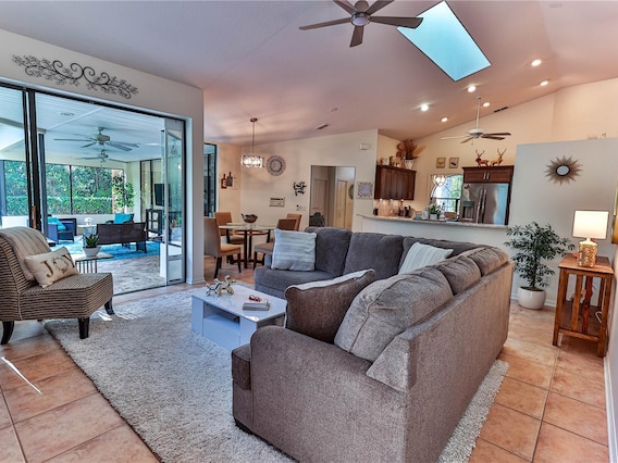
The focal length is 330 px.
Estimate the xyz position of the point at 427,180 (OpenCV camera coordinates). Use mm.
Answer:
(2988, -1286, 8531)

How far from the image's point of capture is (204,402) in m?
2.05

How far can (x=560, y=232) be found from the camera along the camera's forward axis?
4.49 meters

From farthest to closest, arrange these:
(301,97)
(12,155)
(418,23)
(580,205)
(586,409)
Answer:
(301,97) > (580,205) > (12,155) > (418,23) > (586,409)

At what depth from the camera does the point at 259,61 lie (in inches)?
154

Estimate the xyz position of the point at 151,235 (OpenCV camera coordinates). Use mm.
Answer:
(-4193, 101, 8662)

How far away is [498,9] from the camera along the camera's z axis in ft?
11.8

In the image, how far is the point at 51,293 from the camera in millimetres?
2729

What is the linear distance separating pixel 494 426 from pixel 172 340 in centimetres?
249

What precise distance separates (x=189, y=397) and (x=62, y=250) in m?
2.24

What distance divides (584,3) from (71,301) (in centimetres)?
574

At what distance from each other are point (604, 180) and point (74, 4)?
5.89 metres

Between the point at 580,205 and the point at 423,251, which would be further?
the point at 580,205

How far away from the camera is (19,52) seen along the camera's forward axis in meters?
3.03

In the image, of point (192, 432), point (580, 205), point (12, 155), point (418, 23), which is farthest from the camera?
point (580, 205)

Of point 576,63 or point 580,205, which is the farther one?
point 576,63

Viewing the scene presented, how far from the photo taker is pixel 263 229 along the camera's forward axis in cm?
611

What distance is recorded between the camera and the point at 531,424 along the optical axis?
81.5 inches

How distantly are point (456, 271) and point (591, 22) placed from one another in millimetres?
4058

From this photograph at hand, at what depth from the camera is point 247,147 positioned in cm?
827

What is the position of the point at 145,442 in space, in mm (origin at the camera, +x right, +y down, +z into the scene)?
(-864, 1115, 1713)

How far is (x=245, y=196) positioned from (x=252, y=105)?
127 inches
